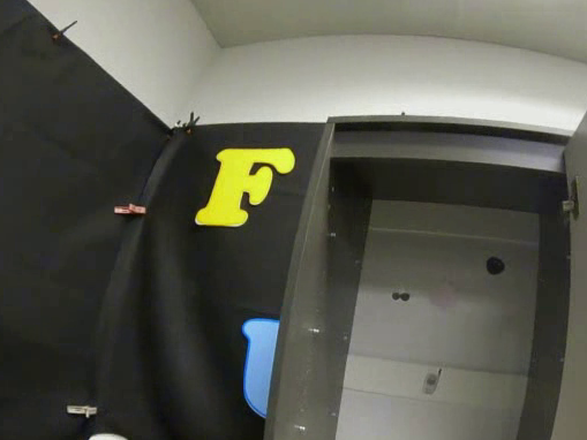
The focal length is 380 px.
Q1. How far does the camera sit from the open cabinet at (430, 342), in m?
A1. It's about 0.611 m away.

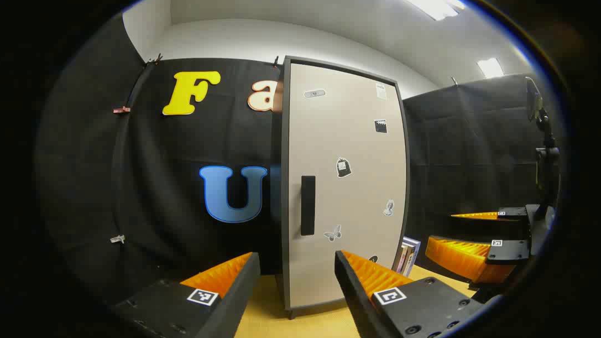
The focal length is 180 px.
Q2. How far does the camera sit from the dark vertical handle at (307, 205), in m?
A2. It's about 0.357 m away.

